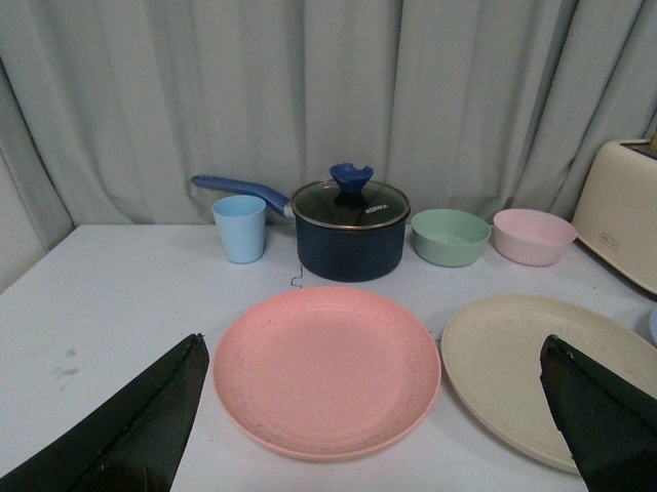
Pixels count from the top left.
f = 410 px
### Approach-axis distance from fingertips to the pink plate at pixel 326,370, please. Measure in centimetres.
23.6

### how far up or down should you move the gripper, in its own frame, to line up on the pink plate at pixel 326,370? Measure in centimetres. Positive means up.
-25.7

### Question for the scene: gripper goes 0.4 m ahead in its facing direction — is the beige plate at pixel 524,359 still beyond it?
no

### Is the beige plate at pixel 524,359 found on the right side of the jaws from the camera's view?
yes

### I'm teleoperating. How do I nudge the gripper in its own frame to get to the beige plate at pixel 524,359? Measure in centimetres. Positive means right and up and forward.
[20.2, -25.0, 24.4]

